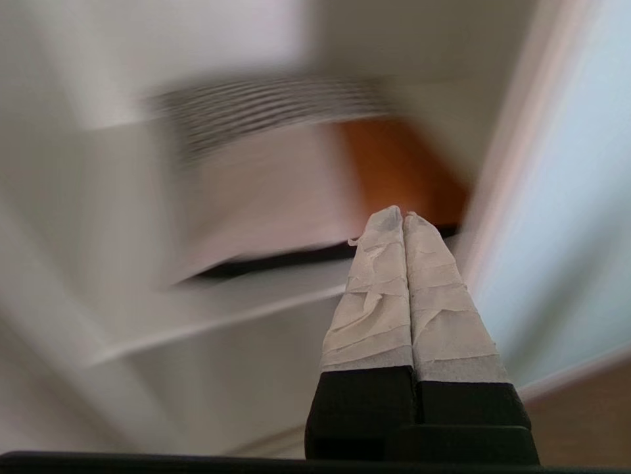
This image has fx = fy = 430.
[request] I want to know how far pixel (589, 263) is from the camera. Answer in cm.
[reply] About 58.7 centimetres
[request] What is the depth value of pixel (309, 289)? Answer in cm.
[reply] About 61.5 centimetres
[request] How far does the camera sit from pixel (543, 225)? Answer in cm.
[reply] About 48.1 centimetres
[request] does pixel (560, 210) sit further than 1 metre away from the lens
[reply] No
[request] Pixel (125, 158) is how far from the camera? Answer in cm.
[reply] About 80.2 centimetres
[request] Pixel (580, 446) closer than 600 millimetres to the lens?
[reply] No
